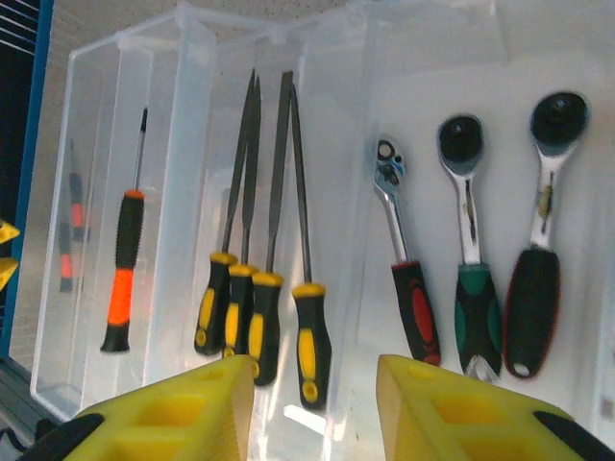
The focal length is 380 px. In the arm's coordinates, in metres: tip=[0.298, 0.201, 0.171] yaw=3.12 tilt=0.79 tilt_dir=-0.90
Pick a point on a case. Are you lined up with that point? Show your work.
Case: at (193, 67)
Spot straight below the gripper: (452, 320)
Error right in the image ≈ -0.094 m
Error up in the image ≈ 0.130 m
Image right, in the arm's axes = (cos(yaw), sin(yaw)) = (cos(3.12), sin(3.12)) = (-1.000, 0.022)
Image up, in the arm's axes = (-sin(yaw), cos(yaw)) = (-0.022, -1.000)
Move = error right × image right + error up × image up = -0.094 × (-1.000, 0.022) + 0.130 × (-0.022, -1.000) = (0.091, -0.132) m
New position = tip + move = (0.298, 0.201) + (0.091, -0.132) = (0.389, 0.069) m
Distance to move = √(0.091² + (-0.132)²) = 0.160 m
Lined up (within 0.02 m)? 0.160 ≥ 0.02, so no
